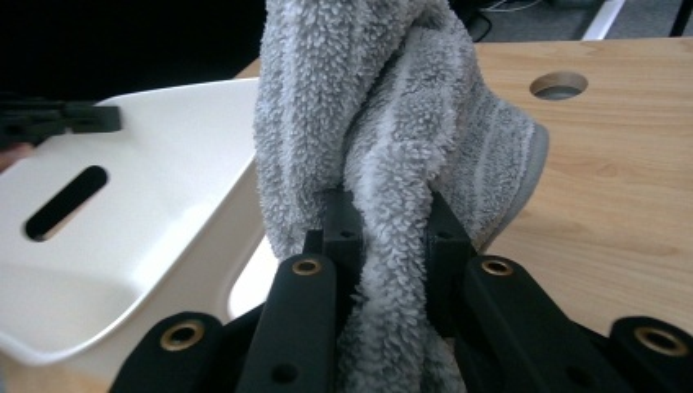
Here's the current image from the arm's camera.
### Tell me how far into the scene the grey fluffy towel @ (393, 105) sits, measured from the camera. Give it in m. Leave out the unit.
0.092

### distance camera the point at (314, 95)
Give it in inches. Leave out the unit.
3.4

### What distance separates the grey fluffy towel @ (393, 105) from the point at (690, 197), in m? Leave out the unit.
0.258

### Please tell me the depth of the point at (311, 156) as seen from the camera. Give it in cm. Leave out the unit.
9.1

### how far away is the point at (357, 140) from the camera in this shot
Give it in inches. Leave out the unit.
3.7

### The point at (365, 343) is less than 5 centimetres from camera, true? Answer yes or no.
No.

